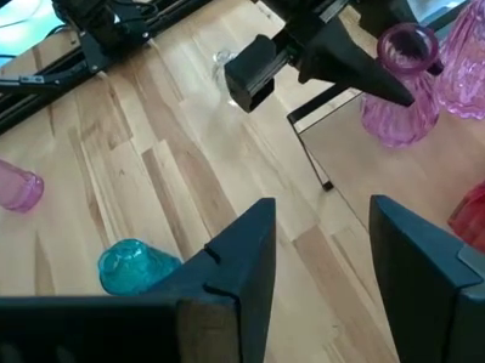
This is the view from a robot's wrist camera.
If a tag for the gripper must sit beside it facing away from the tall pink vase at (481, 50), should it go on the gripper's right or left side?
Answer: left
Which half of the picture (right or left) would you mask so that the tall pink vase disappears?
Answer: right
